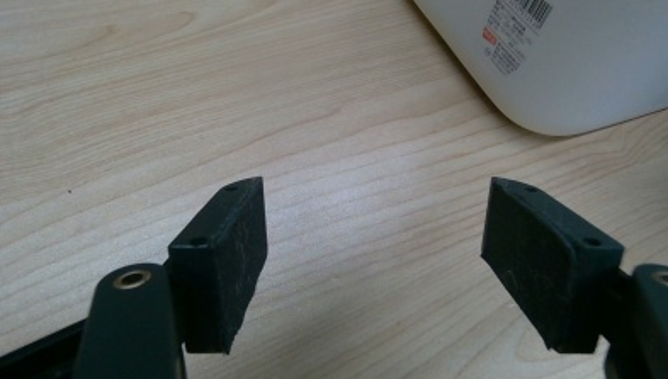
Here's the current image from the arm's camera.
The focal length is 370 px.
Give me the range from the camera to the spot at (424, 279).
Around 0.14 meters.

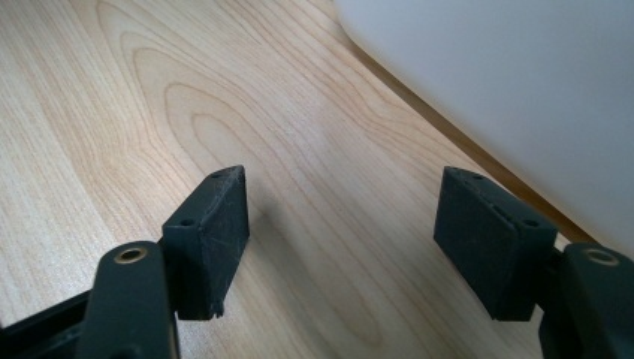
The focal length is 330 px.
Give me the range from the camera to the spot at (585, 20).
Around 0.07 meters.

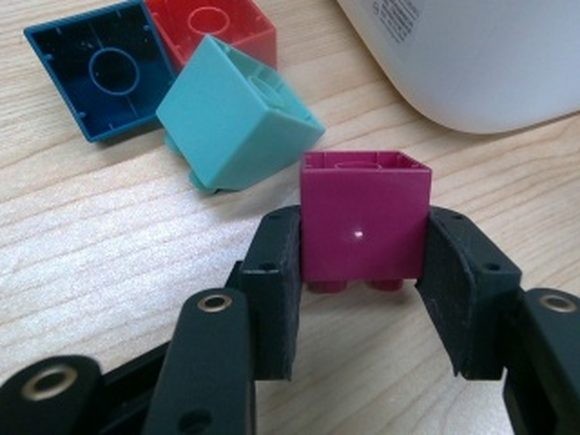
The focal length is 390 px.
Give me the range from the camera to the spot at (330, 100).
Around 0.14 meters.

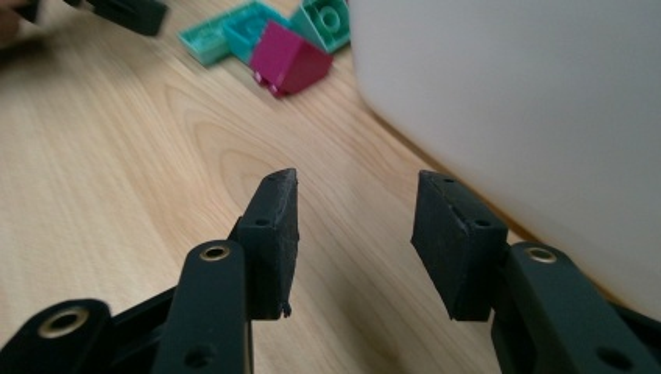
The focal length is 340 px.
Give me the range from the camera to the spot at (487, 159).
Around 0.12 meters.

